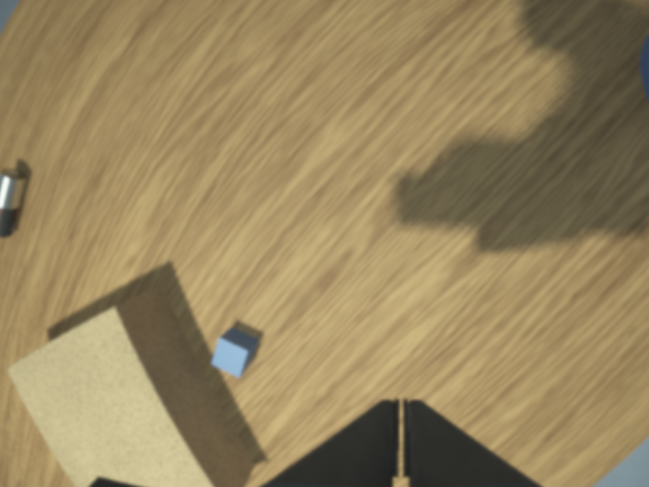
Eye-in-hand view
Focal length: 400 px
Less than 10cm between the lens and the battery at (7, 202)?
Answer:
nope
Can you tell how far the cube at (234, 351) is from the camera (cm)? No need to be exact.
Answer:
23
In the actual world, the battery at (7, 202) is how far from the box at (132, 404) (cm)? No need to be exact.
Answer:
20
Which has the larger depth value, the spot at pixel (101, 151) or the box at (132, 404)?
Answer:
spot at pixel (101, 151)
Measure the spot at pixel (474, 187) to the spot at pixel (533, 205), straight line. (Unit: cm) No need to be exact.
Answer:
4
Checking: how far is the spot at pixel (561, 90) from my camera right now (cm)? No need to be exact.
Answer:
19
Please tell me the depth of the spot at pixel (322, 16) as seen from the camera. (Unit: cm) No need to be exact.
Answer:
21
